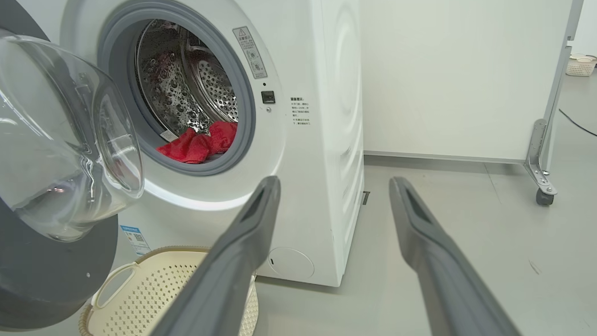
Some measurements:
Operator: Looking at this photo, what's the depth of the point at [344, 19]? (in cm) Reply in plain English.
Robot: The distance between the lens and the point at [344, 19] is 55.8 centimetres.
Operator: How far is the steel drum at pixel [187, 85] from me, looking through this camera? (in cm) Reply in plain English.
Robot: The distance from the camera to the steel drum at pixel [187, 85] is 75.8 centimetres.
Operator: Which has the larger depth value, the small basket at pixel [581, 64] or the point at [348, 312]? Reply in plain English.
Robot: Between the small basket at pixel [581, 64] and the point at [348, 312], the object deeper in the scene is the small basket at pixel [581, 64].
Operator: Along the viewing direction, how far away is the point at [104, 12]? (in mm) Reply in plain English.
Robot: From the viewpoint of this photo, the point at [104, 12] is 515 millimetres away.
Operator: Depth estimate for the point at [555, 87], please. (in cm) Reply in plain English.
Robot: The point at [555, 87] appears at a camera distance of 76.9 centimetres.
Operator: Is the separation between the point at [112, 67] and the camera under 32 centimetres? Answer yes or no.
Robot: No.
